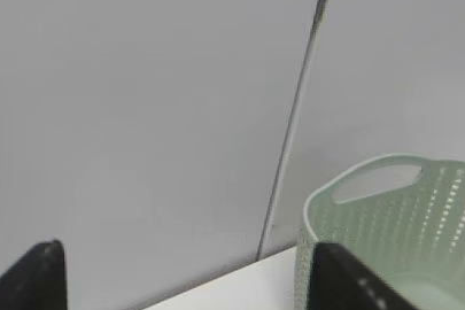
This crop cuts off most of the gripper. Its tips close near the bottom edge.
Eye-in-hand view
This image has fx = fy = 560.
Q: What is the distance that the fingertips are from the basket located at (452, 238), in m?
A: about 0.301 m
